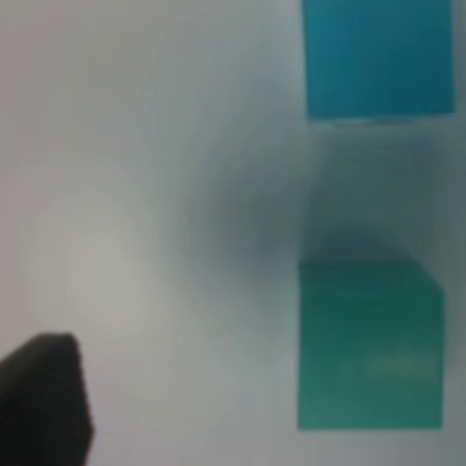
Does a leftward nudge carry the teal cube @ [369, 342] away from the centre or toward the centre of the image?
toward the centre
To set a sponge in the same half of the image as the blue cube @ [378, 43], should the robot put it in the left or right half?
right
